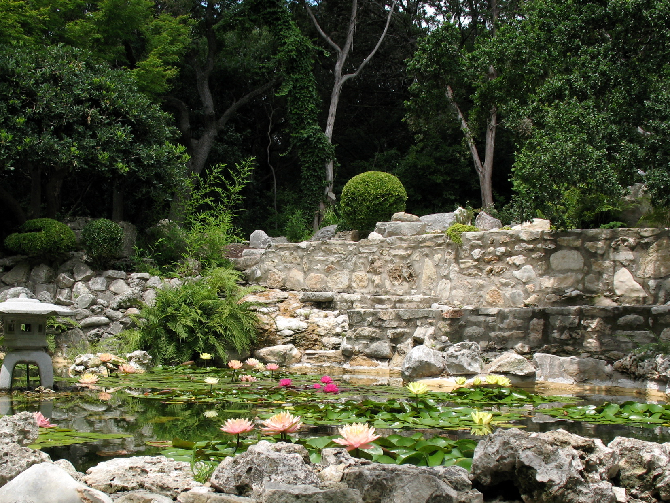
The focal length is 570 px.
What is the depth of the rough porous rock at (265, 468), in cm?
169.4
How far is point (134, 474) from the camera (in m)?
1.845
